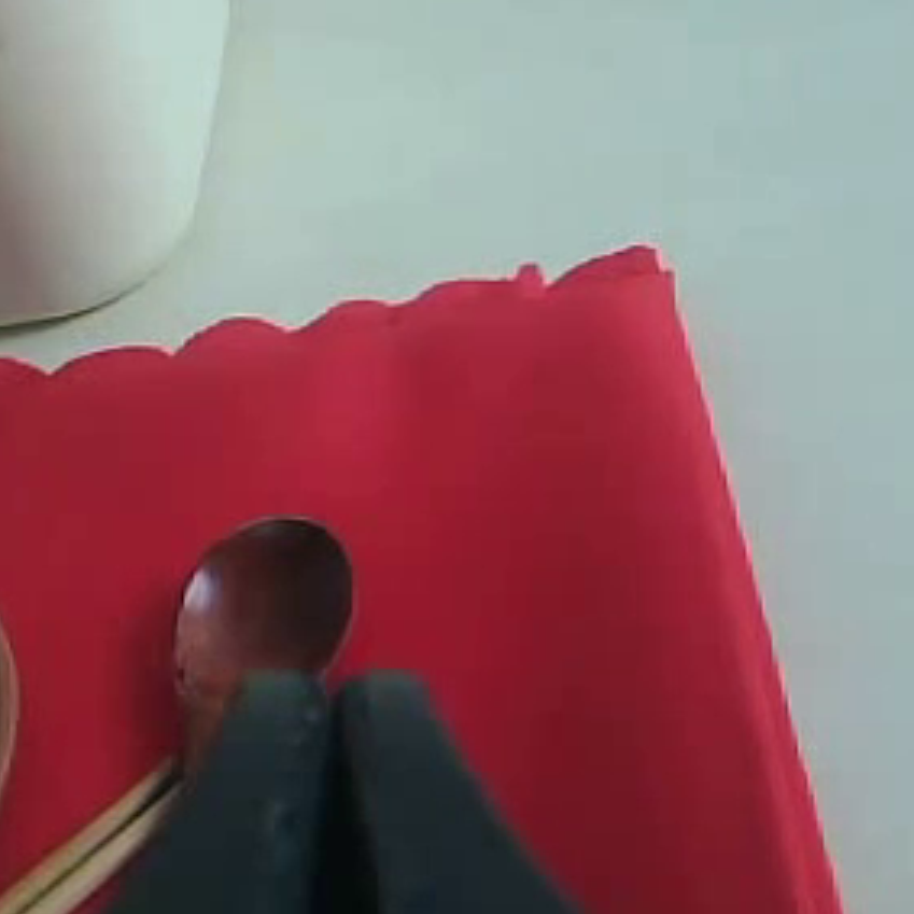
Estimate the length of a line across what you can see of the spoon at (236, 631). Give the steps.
Actual size ≈ 4.6 cm
Opposite edges: (176, 675), (344, 553)
Size in pixels = sqrt((344 - 176)^2 + (675 - 553)^2) = 208 px
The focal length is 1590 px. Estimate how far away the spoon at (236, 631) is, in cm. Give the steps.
Distance from the camera = focal length * actual size / size in pixels = 1590 * 4.6 / 208 = 35.2 cm
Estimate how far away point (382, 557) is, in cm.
36.8
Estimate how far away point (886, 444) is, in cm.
37.1
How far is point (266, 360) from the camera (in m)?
0.440
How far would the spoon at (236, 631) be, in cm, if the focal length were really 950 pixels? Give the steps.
Distance from the camera = focal length * actual size / size in pixels = 950 * 4.6 / 208 = 21.0 cm
